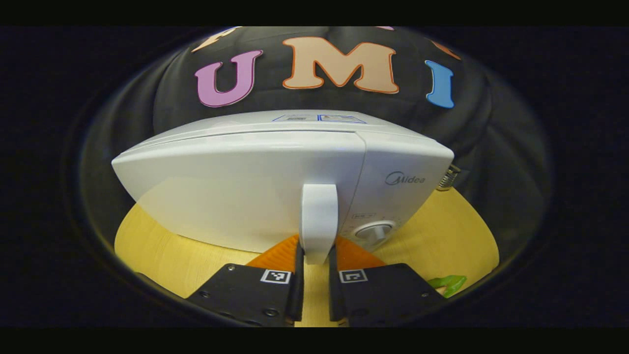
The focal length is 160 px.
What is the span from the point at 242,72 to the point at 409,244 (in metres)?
0.675

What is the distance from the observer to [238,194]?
11.4cm

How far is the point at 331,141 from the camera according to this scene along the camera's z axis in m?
0.090

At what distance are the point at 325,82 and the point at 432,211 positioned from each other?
1.626 ft

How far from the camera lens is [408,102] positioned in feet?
1.253

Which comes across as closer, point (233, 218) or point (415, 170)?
point (415, 170)

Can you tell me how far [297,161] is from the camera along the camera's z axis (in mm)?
93

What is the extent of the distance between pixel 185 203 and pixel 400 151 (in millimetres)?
208

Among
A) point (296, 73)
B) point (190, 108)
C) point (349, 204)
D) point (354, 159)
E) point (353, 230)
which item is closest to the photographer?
point (354, 159)

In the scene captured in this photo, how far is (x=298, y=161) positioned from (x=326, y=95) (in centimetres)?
40.5

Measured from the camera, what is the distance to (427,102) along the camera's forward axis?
355 mm

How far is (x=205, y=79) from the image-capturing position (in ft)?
1.172

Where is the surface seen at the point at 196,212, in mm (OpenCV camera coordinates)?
(-134, 45, 138)

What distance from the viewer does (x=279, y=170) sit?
0.097 metres

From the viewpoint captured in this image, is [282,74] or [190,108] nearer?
[282,74]

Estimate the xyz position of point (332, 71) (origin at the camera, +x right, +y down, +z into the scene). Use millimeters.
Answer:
(51, -343, 344)

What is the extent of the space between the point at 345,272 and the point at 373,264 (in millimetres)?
25

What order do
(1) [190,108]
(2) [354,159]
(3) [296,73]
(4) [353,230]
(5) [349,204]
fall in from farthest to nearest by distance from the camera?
(1) [190,108], (3) [296,73], (4) [353,230], (5) [349,204], (2) [354,159]

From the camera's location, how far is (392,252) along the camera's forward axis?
8.76 inches

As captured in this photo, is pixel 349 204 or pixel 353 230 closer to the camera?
pixel 349 204

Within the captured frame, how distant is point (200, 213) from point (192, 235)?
0.110 meters

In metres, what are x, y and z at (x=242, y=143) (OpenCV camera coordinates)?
(-0.045, -0.025, 0.090)

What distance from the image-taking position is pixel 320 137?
0.311ft
